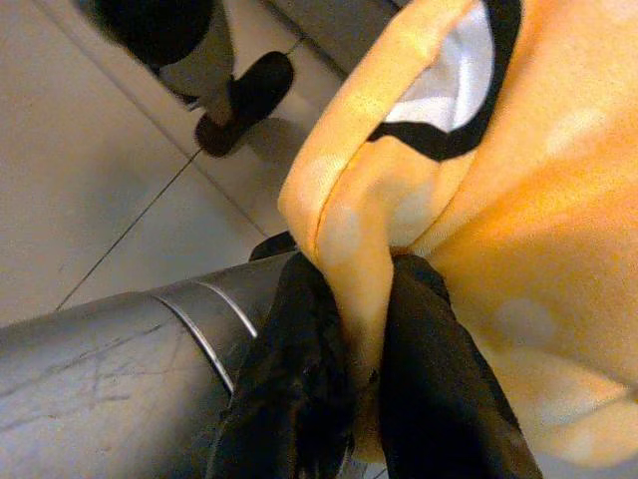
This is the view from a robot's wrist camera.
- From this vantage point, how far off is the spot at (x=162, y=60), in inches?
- About 12.0 inches.
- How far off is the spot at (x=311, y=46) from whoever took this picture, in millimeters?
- The spot at (x=311, y=46) sits about 599 millimeters away.
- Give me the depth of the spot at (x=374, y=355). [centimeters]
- It's roughly 7.0 centimeters from the lens.
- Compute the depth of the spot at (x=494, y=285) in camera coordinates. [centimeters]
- The spot at (x=494, y=285) sits about 9.1 centimeters away.
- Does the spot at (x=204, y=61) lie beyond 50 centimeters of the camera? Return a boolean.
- False
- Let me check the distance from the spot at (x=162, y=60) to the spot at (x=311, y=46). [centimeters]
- My estimate is 34.5 centimeters.
